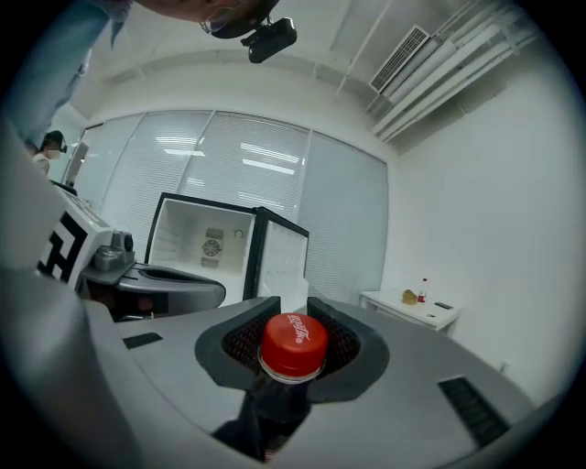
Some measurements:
camera-to-pixel (221, 185) distance: 109.0 centimeters
nearer to lens (pixel (215, 160) / pixel (290, 298)): pixel (290, 298)
spatial distance pixel (215, 160) to pixel (290, 298): 127.3 centimeters
pixel (407, 276) to pixel (422, 234) dist: 44.4 centimeters
pixel (167, 189) distance from viewpoint: 97.6 centimeters
pixel (407, 276) depth estimate: 114.1 centimeters
